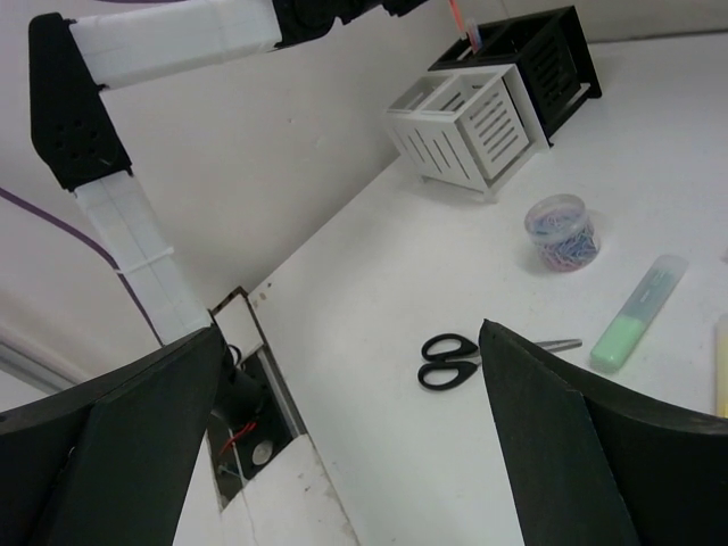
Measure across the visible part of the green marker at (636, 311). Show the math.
True size ≈ 2.4 cm
Opposite edges: (625, 303), (650, 321)
Size in pixels = √((650 - 625)² + (321 - 303)²) = 31 px
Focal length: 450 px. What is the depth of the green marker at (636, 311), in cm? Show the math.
Distance from the camera = focal length · true size / size in pixels = 450 · 2.4 / 31 = 34.8 cm
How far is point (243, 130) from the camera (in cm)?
75.9
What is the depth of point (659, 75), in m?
0.564
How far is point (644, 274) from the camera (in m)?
0.395
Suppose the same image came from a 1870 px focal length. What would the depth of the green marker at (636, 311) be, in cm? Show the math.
Distance from the camera = focal length · true size / size in pixels = 1870 · 2.4 / 31 = 144.8 cm
